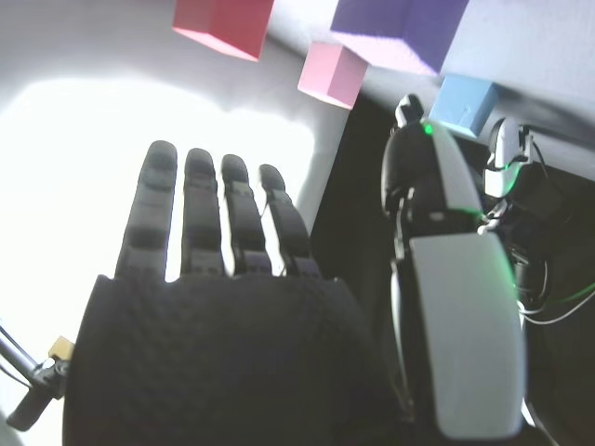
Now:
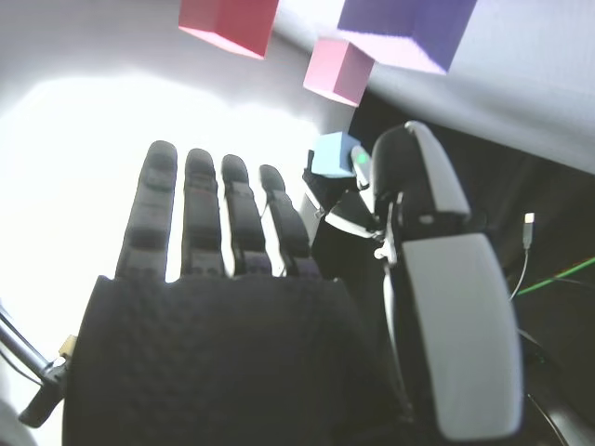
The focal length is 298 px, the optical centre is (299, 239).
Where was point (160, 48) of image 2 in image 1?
[154, 50]
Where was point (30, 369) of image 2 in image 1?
[18, 371]
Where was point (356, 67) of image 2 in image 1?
[350, 70]
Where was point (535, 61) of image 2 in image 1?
[524, 65]
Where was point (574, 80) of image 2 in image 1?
[562, 83]
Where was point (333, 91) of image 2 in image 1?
[327, 94]
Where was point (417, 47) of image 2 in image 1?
[409, 49]
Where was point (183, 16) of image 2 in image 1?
[177, 17]
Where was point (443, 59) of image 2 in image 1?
[434, 60]
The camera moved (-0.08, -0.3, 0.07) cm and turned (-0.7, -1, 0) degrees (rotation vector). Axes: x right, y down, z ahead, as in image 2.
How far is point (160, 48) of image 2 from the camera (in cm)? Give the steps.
In image 1: (154, 50)
Lens distortion: too large to triangulate
Depth by eye ≈ 38.7 cm
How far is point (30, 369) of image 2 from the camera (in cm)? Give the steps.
In image 1: (18, 371)
Lens distortion: too large to triangulate
Depth by eye ≈ 44.3 cm
